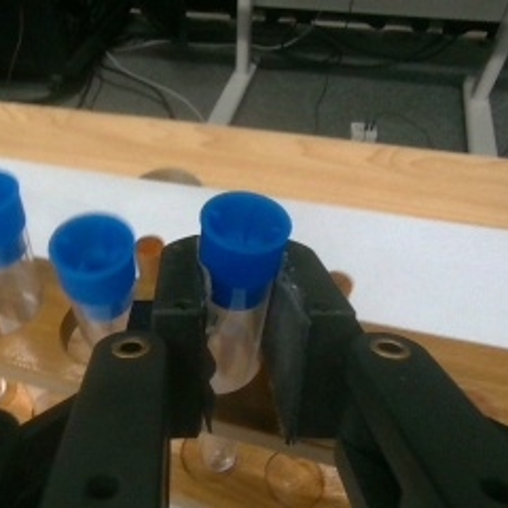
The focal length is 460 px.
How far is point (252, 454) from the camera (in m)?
0.162
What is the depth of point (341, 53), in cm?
171.7
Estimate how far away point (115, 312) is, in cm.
7.9
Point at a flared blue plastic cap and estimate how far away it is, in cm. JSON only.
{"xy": [94, 240], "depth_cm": 8.3}
